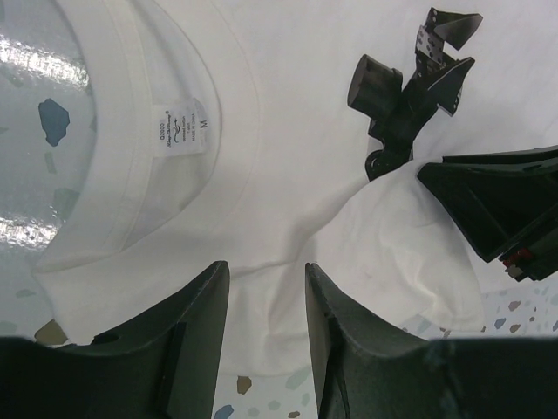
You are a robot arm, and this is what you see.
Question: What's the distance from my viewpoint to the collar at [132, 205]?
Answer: 19 centimetres

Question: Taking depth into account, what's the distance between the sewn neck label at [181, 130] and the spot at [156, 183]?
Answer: 3 centimetres

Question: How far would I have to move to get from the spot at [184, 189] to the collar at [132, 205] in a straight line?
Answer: 3 centimetres

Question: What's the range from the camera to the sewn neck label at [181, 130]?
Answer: 19 centimetres

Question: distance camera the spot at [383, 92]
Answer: 24 centimetres

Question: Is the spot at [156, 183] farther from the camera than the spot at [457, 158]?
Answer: nope

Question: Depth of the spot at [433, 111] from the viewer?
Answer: 26 centimetres

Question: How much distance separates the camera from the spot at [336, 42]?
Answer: 22 centimetres

